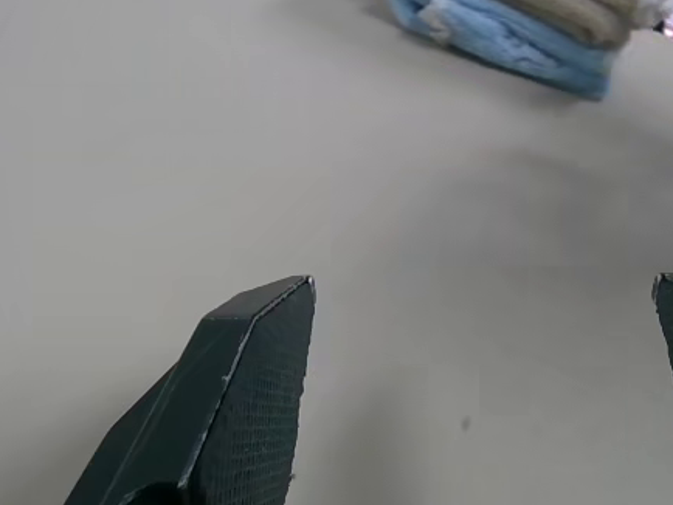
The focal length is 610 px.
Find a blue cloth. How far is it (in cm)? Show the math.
Pixel: (452, 16)
Edge pixels: (485, 61), (506, 6)
Apparent size = sqrt((506 - 485)^2 + (61 - 6)^2) = 59 px
True size: about 3.8 cm
Depth = focal length * true size / apparent size = 610 * 3.8 / 59 = 39.3 cm
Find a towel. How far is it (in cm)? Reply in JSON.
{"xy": [572, 13], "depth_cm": 38.2}
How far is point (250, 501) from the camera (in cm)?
7.1
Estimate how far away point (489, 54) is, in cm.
40.4
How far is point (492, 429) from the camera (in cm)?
15.8
